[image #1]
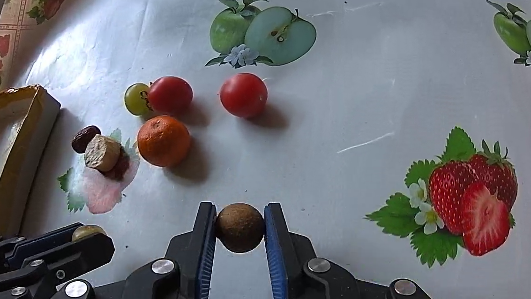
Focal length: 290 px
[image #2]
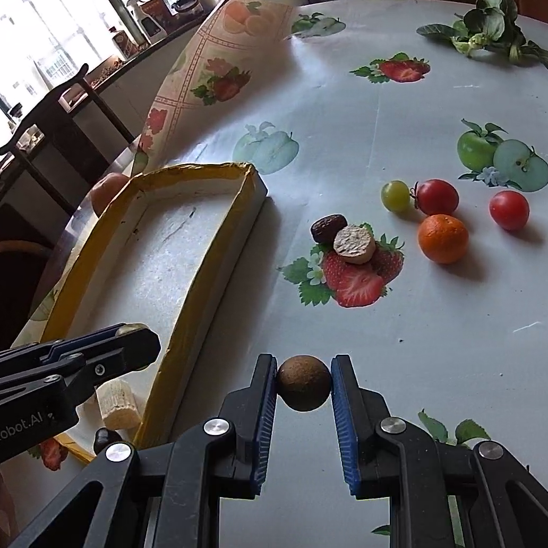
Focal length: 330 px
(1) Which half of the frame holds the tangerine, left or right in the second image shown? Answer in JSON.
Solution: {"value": "right"}
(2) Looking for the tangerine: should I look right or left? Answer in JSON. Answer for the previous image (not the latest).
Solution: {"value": "left"}
